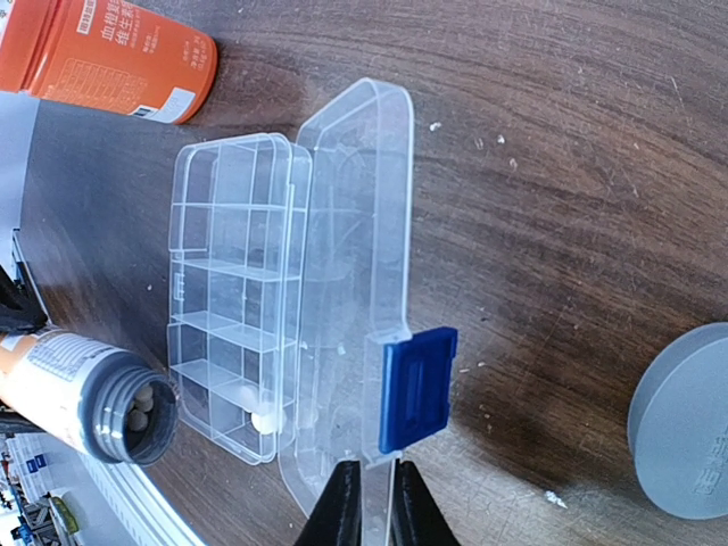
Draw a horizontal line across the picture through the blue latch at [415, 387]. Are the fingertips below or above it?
Below
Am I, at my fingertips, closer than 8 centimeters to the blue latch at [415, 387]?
Yes
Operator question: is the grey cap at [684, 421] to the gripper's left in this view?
No
